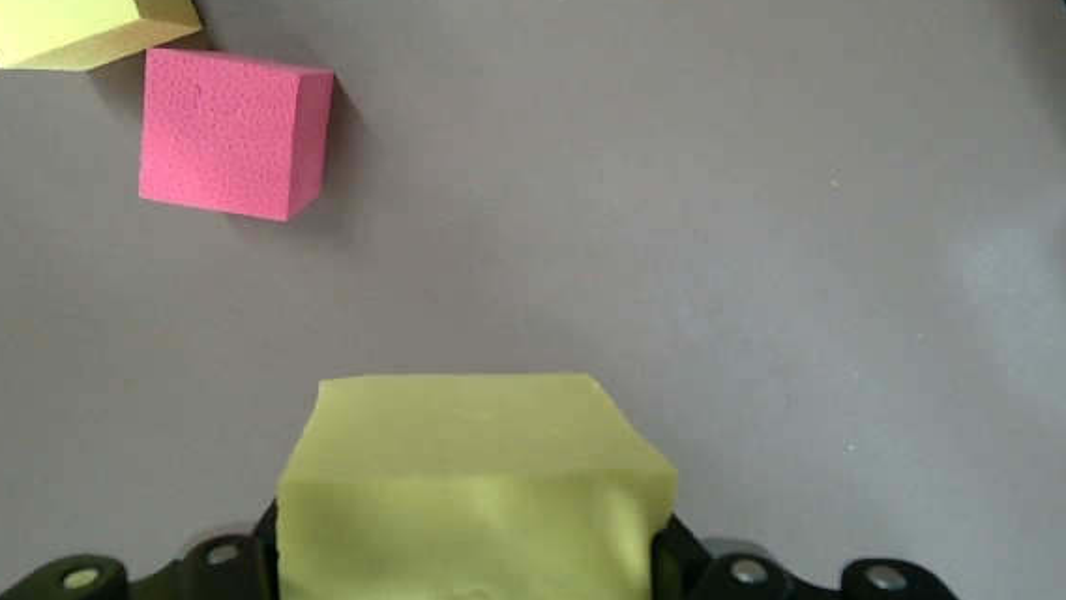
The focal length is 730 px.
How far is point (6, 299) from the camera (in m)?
0.360
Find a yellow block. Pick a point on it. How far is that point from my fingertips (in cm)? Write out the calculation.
Where the fingertips would meet: at (473, 511), depth ≈ 16.4 cm
Yellow block: at (469, 520), depth ≈ 11.3 cm
Ahead = object depth − fingertip depth = 11.3 − 16.4 = -5.1 cm
Right of the fingertips ≈ 0.3 cm
Down from the fingertips ≈ -1.8 cm
Distance = √(ahead² + right² + down²) = √((-5.1)² + 0.3² + (-1.8)²) = 5.4 cm
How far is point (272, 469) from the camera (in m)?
0.389
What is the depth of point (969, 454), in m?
0.406
